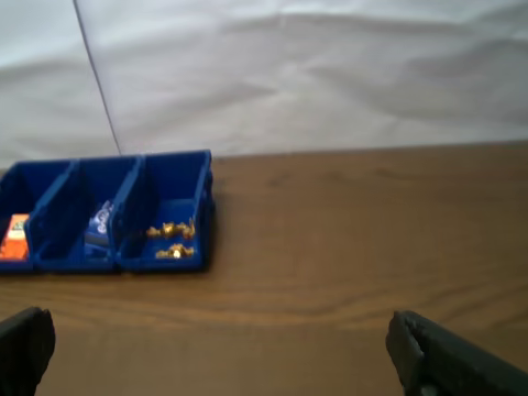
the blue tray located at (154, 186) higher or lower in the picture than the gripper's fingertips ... Higher
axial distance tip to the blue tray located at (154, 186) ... 39 cm
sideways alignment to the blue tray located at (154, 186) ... Left 11 cm
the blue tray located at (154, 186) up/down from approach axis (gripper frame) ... Down 15 cm
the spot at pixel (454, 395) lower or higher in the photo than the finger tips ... Lower
